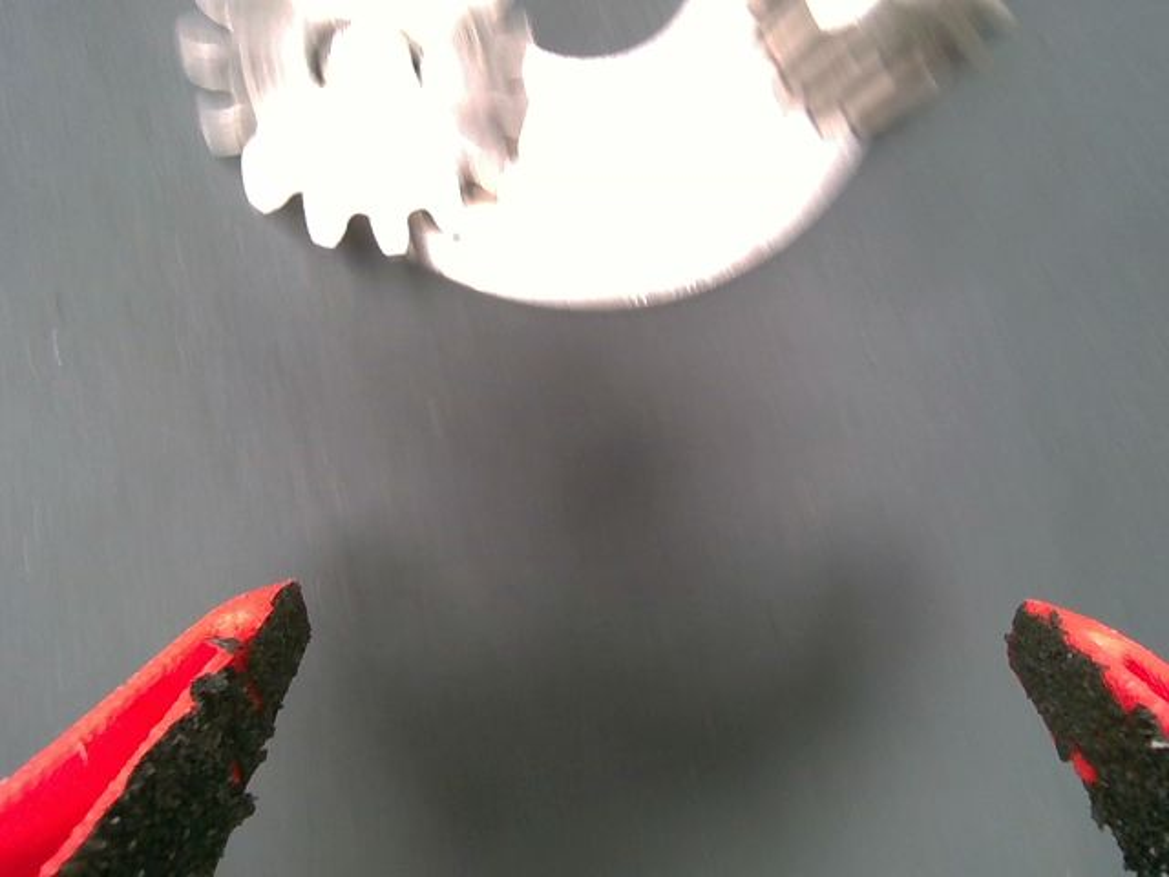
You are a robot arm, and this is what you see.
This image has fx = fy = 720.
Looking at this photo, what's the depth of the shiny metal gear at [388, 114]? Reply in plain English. That's 12.8 centimeters.
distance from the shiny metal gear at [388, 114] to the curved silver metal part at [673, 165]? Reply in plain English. Approximately 5.6 centimeters.
